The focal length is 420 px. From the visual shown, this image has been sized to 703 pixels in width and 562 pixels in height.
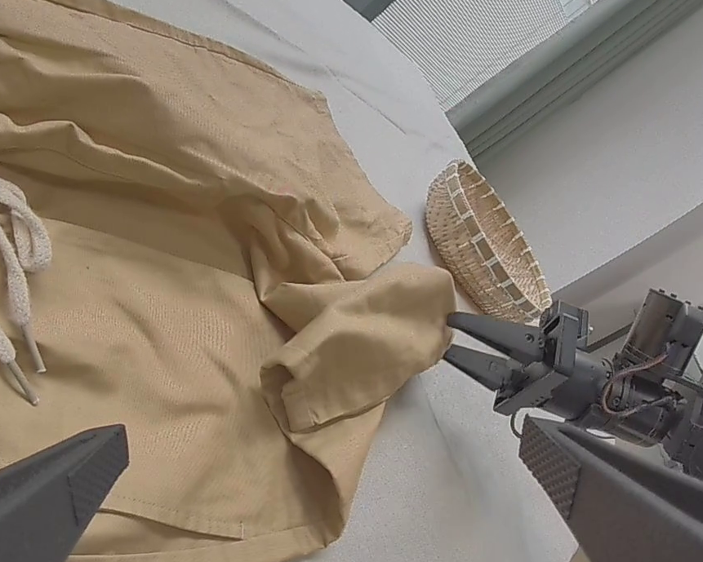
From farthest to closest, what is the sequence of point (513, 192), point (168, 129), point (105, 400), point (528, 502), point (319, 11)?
point (513, 192) > point (319, 11) > point (528, 502) > point (168, 129) > point (105, 400)

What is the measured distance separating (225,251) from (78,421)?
0.14m

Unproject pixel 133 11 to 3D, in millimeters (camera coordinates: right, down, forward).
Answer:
(-184, -226, 283)

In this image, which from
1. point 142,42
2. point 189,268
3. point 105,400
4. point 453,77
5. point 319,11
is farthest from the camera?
point 453,77

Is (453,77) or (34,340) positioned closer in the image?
(34,340)

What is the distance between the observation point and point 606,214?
1.75 metres

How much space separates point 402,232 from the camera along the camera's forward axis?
484 mm

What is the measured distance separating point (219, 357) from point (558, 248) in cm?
194.4

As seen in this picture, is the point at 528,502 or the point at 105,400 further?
the point at 528,502

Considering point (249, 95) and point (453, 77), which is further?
point (453, 77)

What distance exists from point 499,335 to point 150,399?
9.96 inches

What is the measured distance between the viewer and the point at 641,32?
1513 millimetres

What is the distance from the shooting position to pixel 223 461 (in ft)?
0.67

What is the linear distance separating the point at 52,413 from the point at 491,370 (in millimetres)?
303

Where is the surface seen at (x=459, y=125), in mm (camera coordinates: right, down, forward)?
(494, -686, 1789)

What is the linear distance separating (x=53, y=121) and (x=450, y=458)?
38.8cm

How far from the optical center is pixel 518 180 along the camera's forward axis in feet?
6.43

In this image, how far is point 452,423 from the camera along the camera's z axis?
1.314 ft

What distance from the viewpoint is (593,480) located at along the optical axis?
7.4 cm

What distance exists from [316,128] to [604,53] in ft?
5.99

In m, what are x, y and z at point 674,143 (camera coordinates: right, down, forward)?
(1.447, -0.556, 1.562)

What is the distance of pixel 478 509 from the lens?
14.41 inches

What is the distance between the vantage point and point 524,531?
414 mm
